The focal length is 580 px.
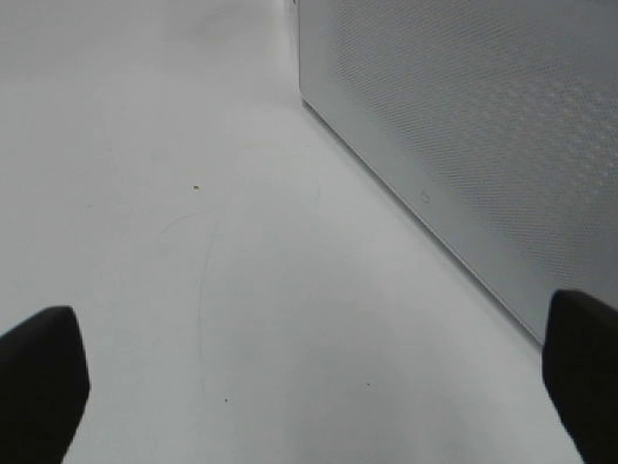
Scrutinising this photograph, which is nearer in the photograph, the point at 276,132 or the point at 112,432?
the point at 112,432

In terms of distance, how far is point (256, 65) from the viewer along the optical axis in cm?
58.3

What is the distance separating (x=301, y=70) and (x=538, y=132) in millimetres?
262

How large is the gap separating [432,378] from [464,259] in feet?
0.296

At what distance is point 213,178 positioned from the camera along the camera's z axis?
0.487 metres

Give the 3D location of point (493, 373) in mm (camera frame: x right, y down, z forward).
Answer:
(118, 91, 377)

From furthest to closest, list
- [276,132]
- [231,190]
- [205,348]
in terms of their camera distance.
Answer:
[276,132] > [231,190] > [205,348]

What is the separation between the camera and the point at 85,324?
404 millimetres

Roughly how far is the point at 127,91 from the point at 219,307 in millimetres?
266

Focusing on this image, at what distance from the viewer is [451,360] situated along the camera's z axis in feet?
1.254

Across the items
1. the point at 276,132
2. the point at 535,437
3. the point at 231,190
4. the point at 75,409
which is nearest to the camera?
the point at 75,409

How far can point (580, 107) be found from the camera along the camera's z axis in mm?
267

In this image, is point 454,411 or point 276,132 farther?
point 276,132

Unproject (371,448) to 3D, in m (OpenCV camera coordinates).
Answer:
(0.037, 0.127, 0.350)

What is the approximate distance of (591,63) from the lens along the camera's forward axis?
0.824ft

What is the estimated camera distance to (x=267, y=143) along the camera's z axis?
1.682 ft

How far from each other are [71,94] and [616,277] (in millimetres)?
489

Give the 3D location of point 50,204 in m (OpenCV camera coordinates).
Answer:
(-0.208, -0.023, 0.472)

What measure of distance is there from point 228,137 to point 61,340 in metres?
0.420

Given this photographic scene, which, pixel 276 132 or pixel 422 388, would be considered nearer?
pixel 422 388

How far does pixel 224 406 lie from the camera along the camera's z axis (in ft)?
1.202

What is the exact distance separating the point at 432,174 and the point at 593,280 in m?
0.129

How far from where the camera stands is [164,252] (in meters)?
0.440
